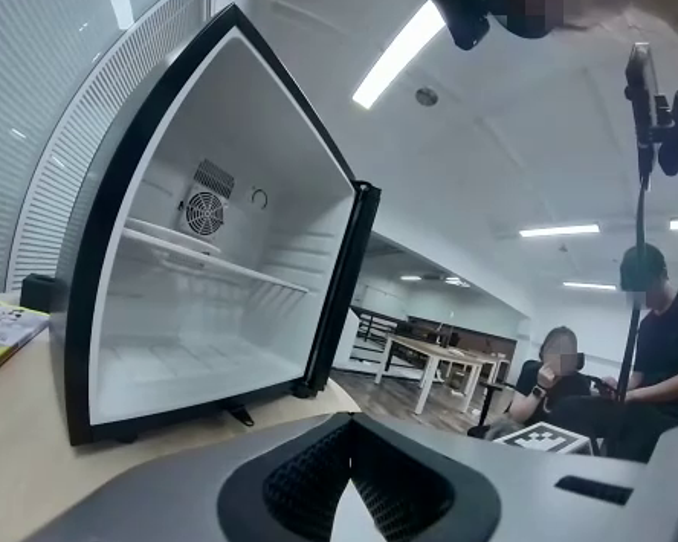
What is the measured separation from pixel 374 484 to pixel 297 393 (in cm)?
42.1

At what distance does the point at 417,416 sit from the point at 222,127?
282.0 centimetres

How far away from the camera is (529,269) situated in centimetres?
444.3

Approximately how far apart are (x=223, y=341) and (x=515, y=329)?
6.356 m

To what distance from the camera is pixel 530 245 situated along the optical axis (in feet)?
12.885

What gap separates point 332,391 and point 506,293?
17.561ft

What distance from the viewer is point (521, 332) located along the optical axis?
469.4cm

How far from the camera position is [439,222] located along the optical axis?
3.687 meters

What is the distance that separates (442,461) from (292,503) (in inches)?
2.12

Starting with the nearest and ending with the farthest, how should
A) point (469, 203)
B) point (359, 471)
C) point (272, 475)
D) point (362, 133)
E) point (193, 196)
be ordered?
point (272, 475) < point (359, 471) < point (193, 196) < point (362, 133) < point (469, 203)

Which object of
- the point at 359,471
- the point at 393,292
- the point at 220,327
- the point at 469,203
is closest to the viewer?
the point at 359,471

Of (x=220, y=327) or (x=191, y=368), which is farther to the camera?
(x=220, y=327)

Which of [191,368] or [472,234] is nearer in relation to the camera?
[191,368]

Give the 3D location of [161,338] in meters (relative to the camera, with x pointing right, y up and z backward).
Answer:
(-0.331, -0.115, -0.358)

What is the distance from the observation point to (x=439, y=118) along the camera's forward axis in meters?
2.664

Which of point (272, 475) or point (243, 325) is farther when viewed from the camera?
point (243, 325)

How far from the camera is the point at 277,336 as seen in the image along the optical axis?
49.3 cm

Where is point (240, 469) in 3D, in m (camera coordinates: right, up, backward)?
(-0.032, -0.060, -0.053)

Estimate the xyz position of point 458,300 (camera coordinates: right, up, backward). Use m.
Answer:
(2.777, -0.627, -4.947)

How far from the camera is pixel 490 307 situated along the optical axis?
486.4 cm

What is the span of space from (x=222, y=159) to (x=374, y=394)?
9.336ft

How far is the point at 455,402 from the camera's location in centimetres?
287.6

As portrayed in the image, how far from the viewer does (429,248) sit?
372.8 cm
